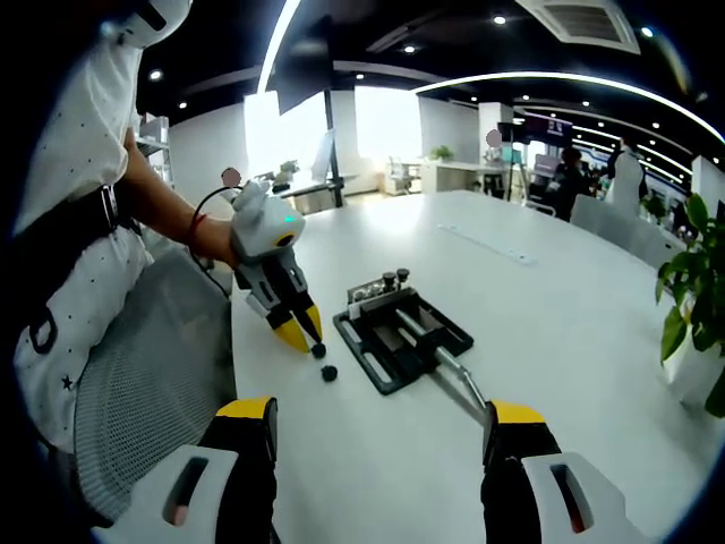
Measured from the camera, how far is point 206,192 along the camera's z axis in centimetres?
328.4

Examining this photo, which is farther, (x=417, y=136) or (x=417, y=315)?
(x=417, y=136)

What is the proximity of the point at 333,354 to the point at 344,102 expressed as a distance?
468.2cm

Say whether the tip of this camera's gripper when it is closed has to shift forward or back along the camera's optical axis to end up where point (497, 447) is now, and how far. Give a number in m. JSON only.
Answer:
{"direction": "back", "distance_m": 0.039}

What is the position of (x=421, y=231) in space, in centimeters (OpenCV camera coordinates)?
(13.3, -14.9, 62.9)

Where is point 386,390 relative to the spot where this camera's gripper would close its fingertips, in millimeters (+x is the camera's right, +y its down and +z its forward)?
(11, 45, 109)

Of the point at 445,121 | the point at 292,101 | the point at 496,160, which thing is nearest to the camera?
the point at 292,101

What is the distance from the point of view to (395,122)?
3.930 m

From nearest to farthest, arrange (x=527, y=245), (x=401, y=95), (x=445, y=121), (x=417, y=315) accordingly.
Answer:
(x=417, y=315) → (x=527, y=245) → (x=401, y=95) → (x=445, y=121)

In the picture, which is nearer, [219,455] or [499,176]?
[219,455]

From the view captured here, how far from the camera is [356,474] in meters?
0.165

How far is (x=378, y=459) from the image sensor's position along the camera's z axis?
0.581ft

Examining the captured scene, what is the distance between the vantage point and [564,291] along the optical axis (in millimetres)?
347

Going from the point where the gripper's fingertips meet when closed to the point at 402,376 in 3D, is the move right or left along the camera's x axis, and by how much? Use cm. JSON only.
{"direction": "right", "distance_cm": 2.8}

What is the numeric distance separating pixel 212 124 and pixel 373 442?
188.76 inches

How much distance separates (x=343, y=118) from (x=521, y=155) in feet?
10.083

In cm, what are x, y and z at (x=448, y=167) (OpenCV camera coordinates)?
(104.3, -165.8, 293.0)

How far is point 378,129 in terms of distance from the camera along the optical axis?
3.911 m

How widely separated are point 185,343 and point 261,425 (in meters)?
0.257

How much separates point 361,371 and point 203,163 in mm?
4581

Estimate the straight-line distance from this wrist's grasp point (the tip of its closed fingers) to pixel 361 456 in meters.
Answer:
0.108

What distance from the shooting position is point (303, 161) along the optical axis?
12.121 ft

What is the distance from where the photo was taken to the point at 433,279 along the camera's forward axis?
422 mm

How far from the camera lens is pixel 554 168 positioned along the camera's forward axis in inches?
67.53

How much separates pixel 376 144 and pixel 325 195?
358.6cm

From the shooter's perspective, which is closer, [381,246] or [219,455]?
[219,455]

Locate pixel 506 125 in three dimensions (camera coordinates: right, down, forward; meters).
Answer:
(1.830, -2.206, 2.358)
